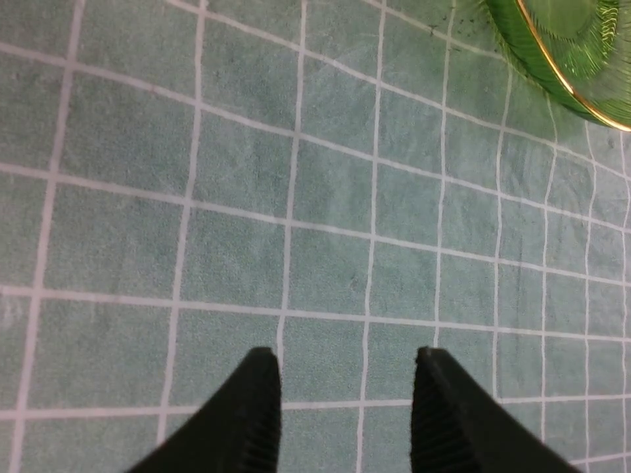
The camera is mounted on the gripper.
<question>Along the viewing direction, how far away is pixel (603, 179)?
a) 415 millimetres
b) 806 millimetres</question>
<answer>a</answer>
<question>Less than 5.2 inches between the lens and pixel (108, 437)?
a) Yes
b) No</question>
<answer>b</answer>
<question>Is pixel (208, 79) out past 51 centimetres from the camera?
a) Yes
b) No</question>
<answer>b</answer>
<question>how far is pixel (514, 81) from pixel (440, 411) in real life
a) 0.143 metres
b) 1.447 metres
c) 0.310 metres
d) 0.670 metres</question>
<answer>c</answer>
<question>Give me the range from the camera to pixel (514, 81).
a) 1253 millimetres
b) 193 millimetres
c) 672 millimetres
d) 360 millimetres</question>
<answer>d</answer>
